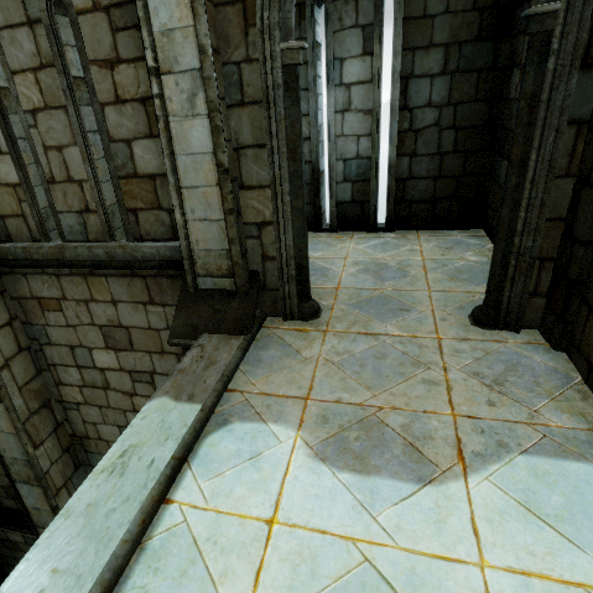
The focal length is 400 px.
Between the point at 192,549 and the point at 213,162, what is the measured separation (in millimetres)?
3011

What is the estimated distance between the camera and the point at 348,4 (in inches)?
228

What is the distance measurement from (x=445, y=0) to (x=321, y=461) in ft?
20.1

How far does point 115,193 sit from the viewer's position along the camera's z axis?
4.38 metres

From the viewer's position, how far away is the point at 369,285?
16.5 feet

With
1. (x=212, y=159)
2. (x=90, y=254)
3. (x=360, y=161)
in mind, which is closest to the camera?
(x=212, y=159)

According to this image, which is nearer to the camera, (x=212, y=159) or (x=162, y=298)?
(x=212, y=159)

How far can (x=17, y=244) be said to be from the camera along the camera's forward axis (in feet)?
16.1

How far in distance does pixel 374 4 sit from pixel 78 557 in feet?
22.8

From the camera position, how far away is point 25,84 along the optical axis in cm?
405

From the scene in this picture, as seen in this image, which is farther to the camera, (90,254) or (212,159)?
(90,254)

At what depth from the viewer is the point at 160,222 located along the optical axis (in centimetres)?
443

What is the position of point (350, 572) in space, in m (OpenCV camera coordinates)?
(0.26, 1.36, 1.94)

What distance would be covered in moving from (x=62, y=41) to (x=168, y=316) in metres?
3.05

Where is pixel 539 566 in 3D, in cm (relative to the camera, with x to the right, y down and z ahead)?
(116, 130, 195)

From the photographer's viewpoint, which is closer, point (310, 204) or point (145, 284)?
point (145, 284)

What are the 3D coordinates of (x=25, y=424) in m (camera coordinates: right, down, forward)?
(-4.06, 1.91, 5.61)

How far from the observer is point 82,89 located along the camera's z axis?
4.10m

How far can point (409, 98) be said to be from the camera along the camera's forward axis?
6136 millimetres

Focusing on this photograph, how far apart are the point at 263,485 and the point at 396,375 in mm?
1485

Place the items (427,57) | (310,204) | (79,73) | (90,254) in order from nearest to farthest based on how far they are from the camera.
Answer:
1. (79,73)
2. (90,254)
3. (427,57)
4. (310,204)

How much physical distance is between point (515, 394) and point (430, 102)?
4.73 metres

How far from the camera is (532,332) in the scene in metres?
3.83
